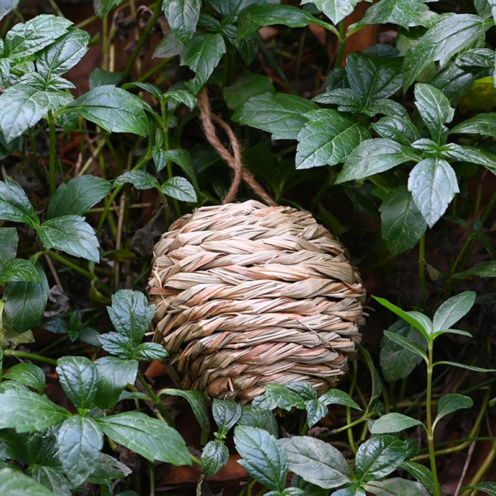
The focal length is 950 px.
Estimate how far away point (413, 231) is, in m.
0.445
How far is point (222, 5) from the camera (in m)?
0.487
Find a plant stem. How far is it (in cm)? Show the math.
Pixel: (52, 152)
Edge pixels: (51, 110), (52, 196)
Span in the image = √((52 − 51)² + (196 − 110)²) = 86 px
Physical span ≈ 4.3 cm
Distance = focal length × physical span ÷ span in the image = 950 × 4.3 ÷ 86 = 47.5 cm
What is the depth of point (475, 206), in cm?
54.0
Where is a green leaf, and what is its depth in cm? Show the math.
Pixel: (146, 436)
Edge pixels: (94, 419), (190, 456)
Span in the image = √((190 − 94)² + (456 − 419)²) = 103 px
Physical span ≈ 4.2 cm
Distance = focal length × physical span ÷ span in the image = 950 × 4.2 ÷ 103 = 38.7 cm
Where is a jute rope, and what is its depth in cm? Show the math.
Pixel: (225, 154)
Edge pixels: (198, 94), (268, 204)
Span in the image = √((268 − 198)² + (204 − 94)²) = 130 px
Physical span ≈ 6.9 cm
Distance = focal length × physical span ÷ span in the image = 950 × 6.9 ÷ 130 = 50.4 cm
